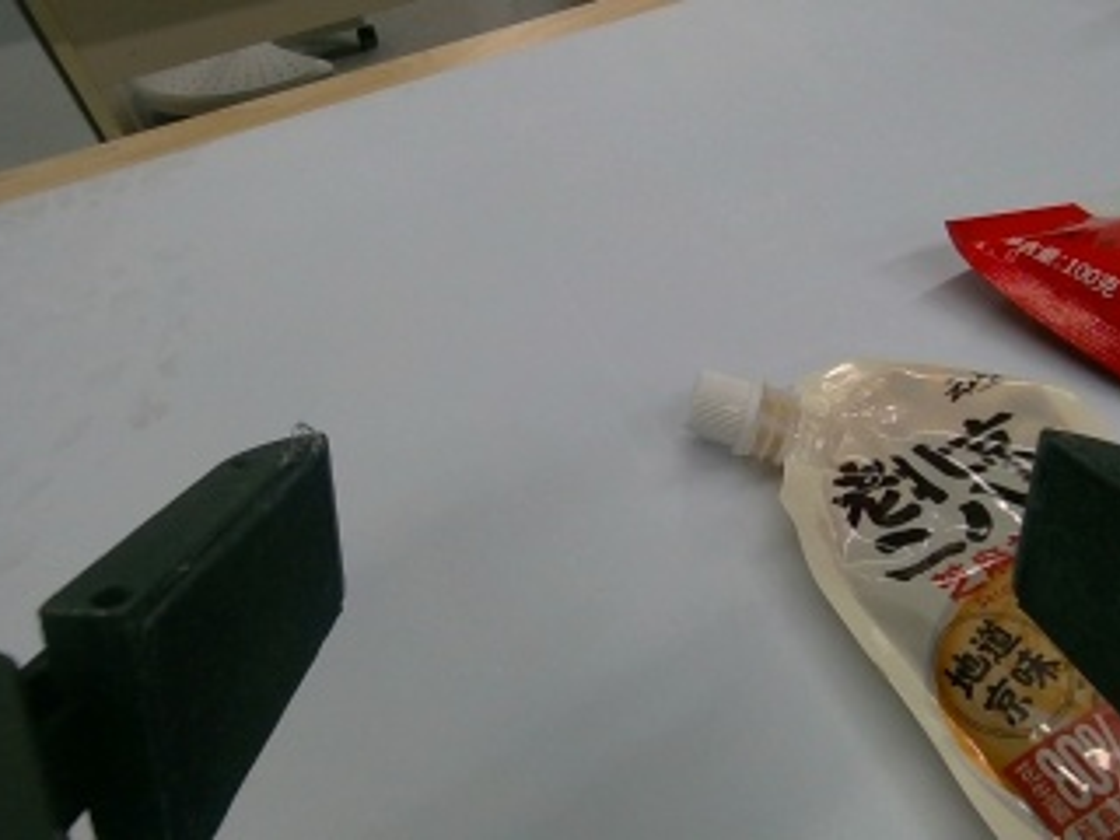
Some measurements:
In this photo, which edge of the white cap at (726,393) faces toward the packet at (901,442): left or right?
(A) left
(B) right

(B) right

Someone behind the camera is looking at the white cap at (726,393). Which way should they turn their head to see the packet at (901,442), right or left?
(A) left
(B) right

(B) right

